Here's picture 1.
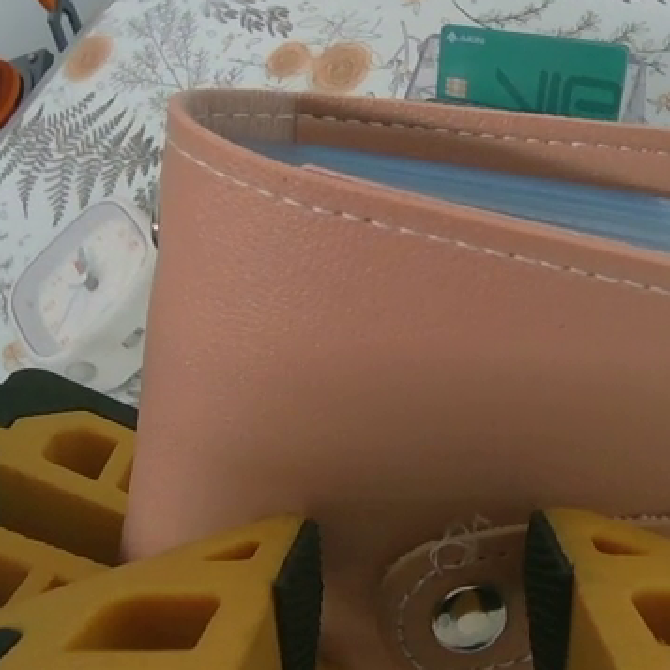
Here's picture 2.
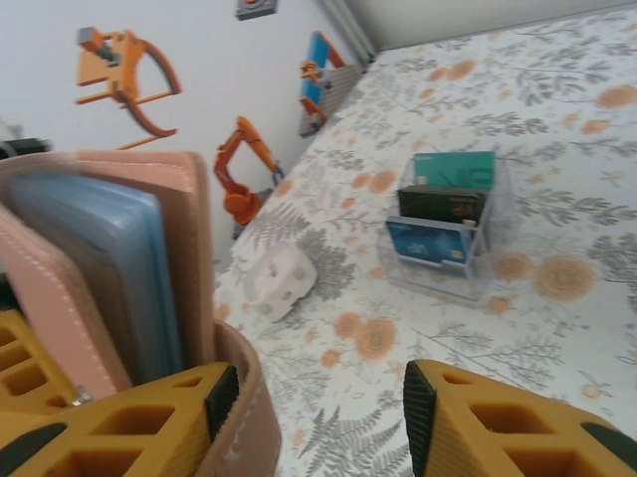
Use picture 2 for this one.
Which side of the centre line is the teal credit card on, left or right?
right
